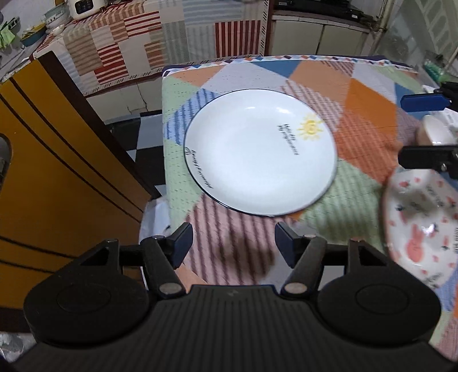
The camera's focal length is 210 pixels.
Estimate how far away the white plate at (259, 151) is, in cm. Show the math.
True size ≈ 20.4 cm
Opposite edges: (183, 144), (337, 160)
Size in the image = √((337 − 183)² + (160 − 144)²) = 155 px
Depth = focal length × true size ÷ size in the image = 210 × 20.4 ÷ 155 = 27.6 cm
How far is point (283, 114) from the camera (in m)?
0.318
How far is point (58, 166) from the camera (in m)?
0.264
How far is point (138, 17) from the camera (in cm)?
75.4
